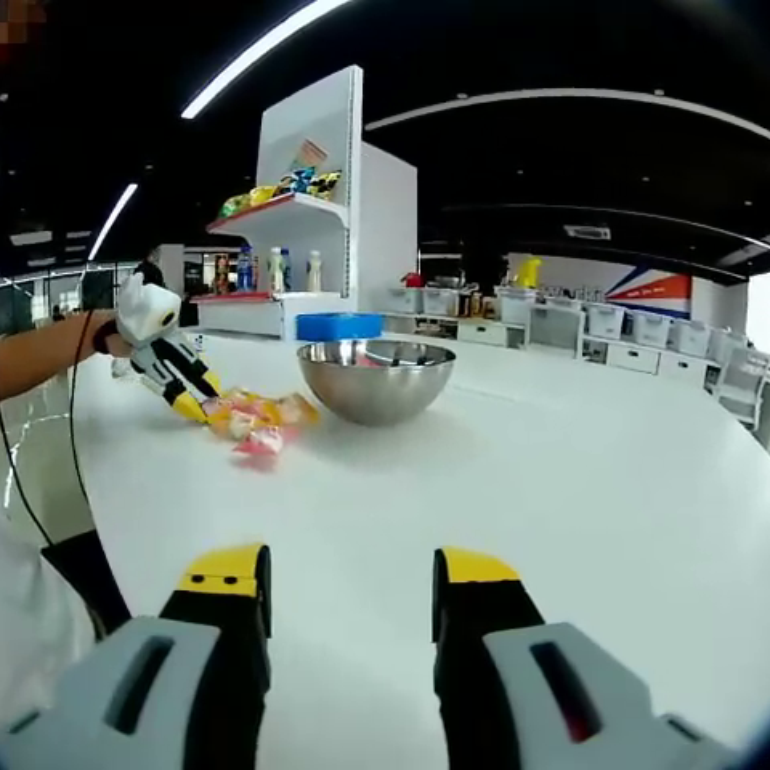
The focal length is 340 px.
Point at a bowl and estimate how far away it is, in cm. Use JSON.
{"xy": [369, 380], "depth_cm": 34.1}
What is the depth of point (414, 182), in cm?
342.7
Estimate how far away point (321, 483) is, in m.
0.29
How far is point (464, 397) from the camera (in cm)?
55.6
